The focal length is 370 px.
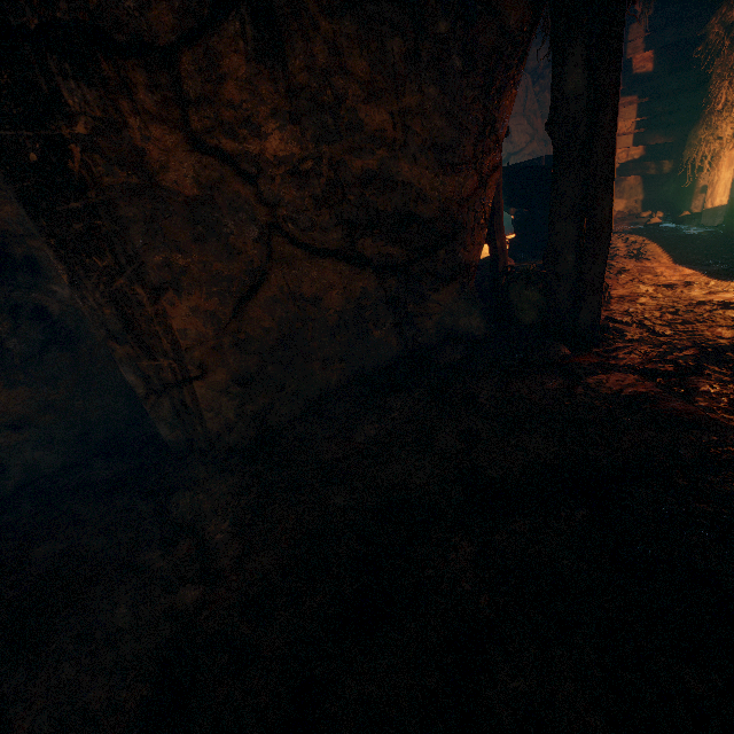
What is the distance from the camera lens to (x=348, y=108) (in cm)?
306

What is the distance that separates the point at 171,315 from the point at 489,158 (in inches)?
135

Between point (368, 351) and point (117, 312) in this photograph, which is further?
point (368, 351)

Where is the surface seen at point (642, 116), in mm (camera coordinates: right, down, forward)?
(5328, -4841, 7090)

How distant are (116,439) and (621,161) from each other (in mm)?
10569

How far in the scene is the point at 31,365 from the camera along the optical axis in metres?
4.46

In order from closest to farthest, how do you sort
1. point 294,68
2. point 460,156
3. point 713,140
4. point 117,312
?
point 294,68 < point 117,312 < point 460,156 < point 713,140

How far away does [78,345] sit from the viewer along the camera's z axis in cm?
477

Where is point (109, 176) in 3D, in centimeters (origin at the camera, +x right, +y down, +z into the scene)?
(-194, -144, 277)

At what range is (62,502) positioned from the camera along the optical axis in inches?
137

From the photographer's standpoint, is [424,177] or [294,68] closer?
[294,68]

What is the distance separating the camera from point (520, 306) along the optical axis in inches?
176

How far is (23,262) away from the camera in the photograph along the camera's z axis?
4191 mm

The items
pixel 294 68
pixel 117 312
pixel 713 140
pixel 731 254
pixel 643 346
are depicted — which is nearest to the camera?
pixel 294 68

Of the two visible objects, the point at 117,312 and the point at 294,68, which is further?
the point at 117,312

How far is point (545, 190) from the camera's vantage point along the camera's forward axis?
20.5ft

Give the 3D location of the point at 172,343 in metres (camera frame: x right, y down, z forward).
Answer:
(-1.75, -0.21, 3.31)

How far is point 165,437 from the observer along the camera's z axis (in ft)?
13.0

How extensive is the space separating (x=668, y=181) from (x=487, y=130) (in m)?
6.33

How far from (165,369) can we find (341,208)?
89.5 inches

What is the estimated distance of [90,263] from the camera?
118 inches

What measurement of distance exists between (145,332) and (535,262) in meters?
6.21

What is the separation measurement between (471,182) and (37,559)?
4991mm
